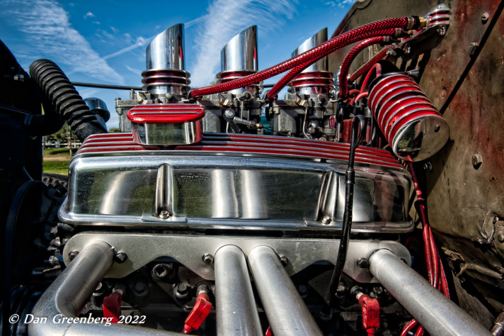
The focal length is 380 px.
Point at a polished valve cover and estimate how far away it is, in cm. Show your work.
Location: (233, 183)
Endpoints: (69, 181), (407, 188)
Apparent size = √((407 − 69)² + (188 − 181)²) = 338 px
Physical size ≈ 47.0 cm
Distance from the camera = focal length × physical size / apparent size = 380 × 47.0 / 338 = 52.8 cm
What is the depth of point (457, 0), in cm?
57.9
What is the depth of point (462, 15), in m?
0.568
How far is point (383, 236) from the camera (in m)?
0.576
